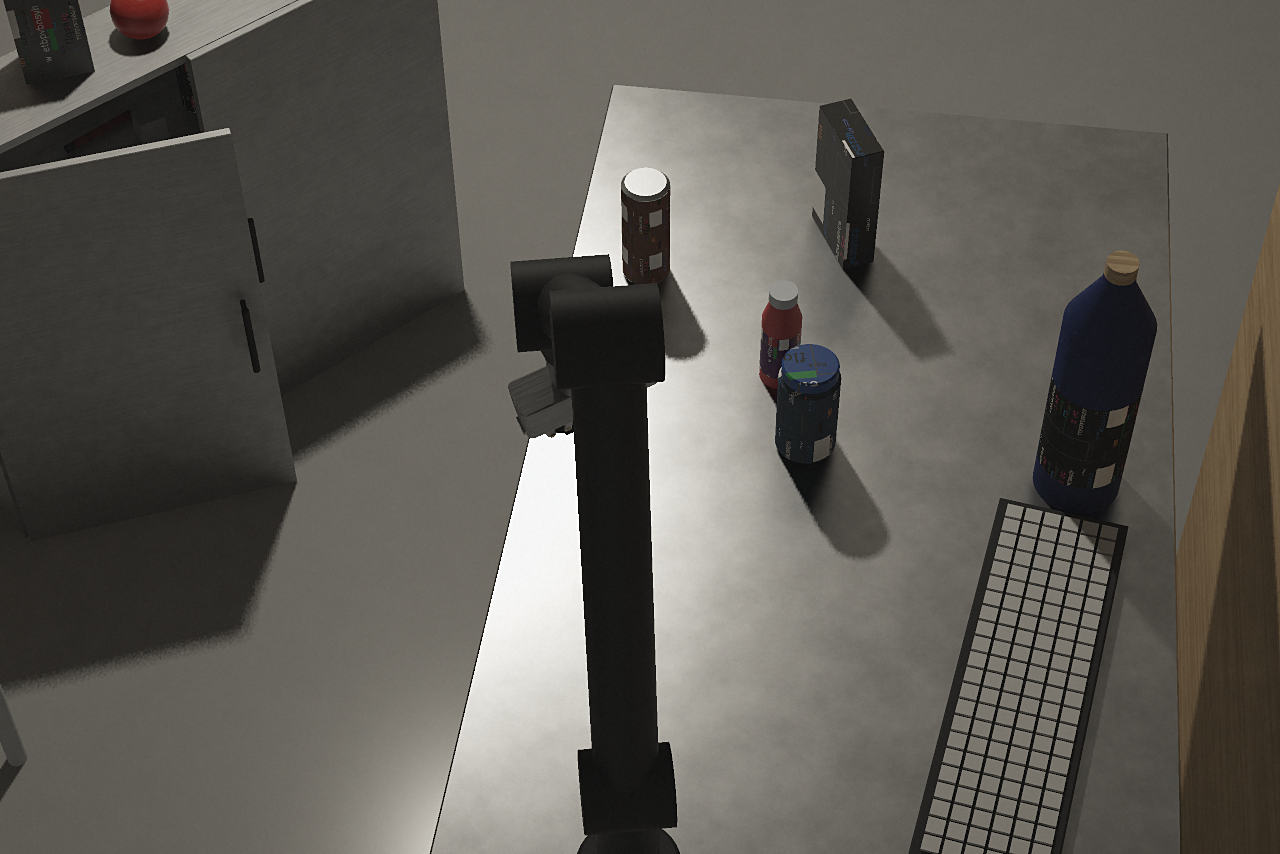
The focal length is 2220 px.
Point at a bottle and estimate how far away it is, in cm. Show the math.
Location: (1095, 390)
Endpoints: (1052, 371), (1141, 392)
Span in the image = sqrt((1141 - 1052)^2 + (392 - 371)^2) = 91 px
True span ≈ 8.7 cm
Distance = focal length * true span / span in the image = 2220 * 8.7 / 91 = 212.2 cm
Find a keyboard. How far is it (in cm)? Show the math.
Location: (1022, 686)
Endpoints: (954, 675), (1091, 706)
Span in the image = sqrt((1091 - 954)^2 + (706 - 675)^2) = 140 px
True span ≈ 13.0 cm
Distance = focal length * true span / span in the image = 2220 * 13.0 / 140 = 206.1 cm
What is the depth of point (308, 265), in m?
3.487
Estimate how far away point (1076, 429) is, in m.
2.154
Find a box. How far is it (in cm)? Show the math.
Location: (847, 183)
Endpoints: (842, 268), (853, 102)
Span in the image = sqrt((853 - 842)^2 + (268 - 102)^2) = 166 px
True span ≈ 18.6 cm
Distance = focal length * true span / span in the image = 2220 * 18.6 / 166 = 248.7 cm
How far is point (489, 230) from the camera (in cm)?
389.3
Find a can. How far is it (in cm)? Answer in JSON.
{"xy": [645, 226], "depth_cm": 239.2}
